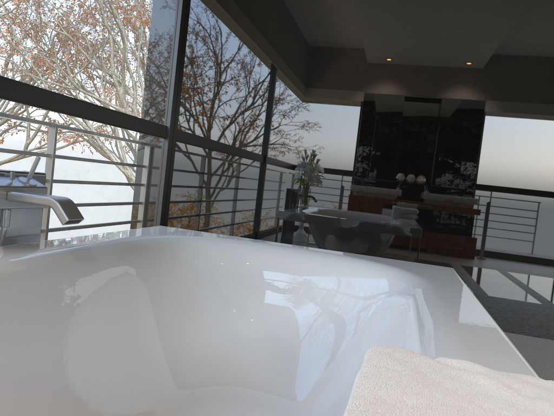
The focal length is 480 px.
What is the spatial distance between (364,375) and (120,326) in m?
1.32

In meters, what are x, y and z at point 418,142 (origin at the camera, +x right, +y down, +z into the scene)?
(0.92, -0.39, 3.11)

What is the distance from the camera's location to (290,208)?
332 centimetres

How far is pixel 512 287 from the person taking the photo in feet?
9.81

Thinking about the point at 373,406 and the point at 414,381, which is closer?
the point at 373,406

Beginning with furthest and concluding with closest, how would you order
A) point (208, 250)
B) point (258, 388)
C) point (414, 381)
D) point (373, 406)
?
point (208, 250) → point (258, 388) → point (414, 381) → point (373, 406)

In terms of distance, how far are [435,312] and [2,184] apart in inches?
47.2

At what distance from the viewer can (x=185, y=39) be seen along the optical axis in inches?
137

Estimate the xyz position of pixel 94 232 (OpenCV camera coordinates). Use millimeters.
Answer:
(-1632, 258, 4287)

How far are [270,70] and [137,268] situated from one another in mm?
2052

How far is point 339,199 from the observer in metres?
3.24

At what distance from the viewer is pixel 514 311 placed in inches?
118

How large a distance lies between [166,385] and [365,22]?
102 inches

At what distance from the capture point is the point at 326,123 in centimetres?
325

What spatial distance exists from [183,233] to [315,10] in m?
1.98

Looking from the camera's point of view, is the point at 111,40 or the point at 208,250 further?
the point at 111,40

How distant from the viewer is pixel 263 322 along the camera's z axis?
1892 millimetres

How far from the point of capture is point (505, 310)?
3.00 m

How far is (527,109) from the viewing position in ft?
9.69

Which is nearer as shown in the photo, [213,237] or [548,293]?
[213,237]

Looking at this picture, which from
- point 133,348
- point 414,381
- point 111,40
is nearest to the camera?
point 414,381

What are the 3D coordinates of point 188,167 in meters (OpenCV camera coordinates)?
(-0.65, -0.26, 3.50)

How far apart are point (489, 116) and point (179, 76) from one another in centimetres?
214
